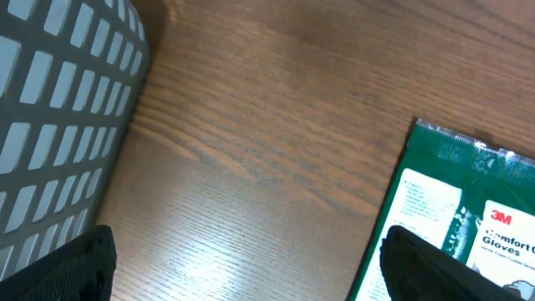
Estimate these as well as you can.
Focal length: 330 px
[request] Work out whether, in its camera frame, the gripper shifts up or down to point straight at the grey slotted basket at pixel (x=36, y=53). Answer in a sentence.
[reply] Nudge it up.
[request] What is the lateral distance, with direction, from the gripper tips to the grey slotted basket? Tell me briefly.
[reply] 0.100 meters left or so.
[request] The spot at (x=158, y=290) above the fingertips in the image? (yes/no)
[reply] No.
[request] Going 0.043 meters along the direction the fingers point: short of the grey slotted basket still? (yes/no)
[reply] Yes.
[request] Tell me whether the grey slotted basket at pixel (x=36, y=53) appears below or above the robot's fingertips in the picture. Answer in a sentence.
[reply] The grey slotted basket at pixel (x=36, y=53) appears above the robot's fingertips in the picture.
